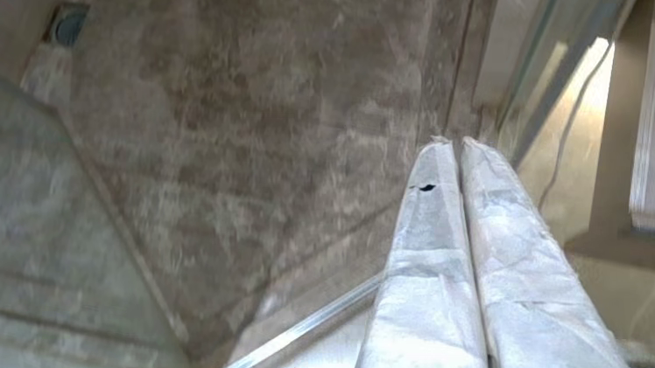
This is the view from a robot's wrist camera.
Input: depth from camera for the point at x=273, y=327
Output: 863 millimetres
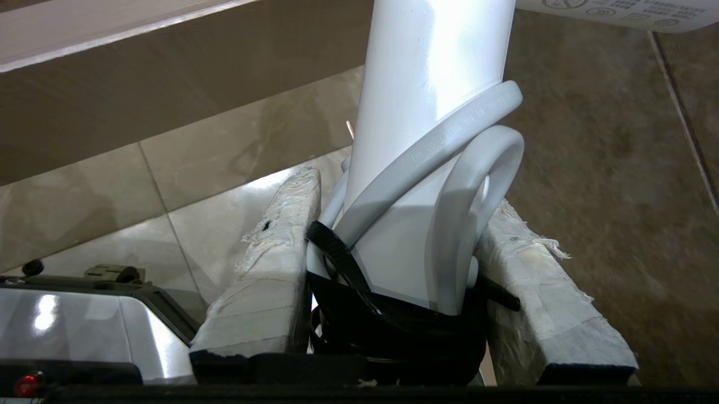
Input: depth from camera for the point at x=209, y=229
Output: 680 millimetres
